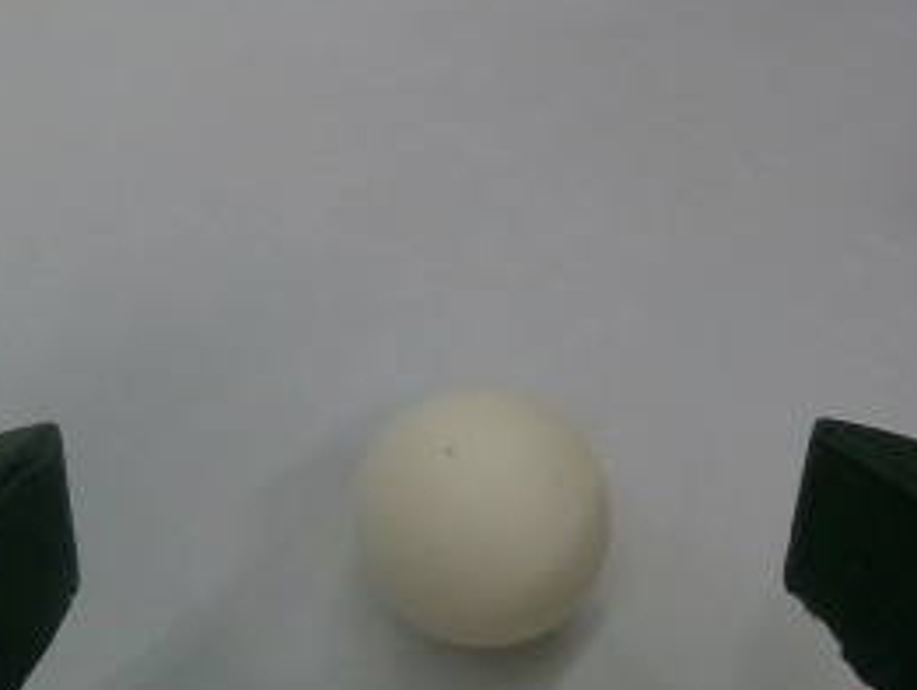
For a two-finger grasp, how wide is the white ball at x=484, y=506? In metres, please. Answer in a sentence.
The estimated width of the white ball at x=484, y=506 is 0.036 m.
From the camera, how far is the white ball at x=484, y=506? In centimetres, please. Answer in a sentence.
The distance from the camera to the white ball at x=484, y=506 is 10.3 cm.
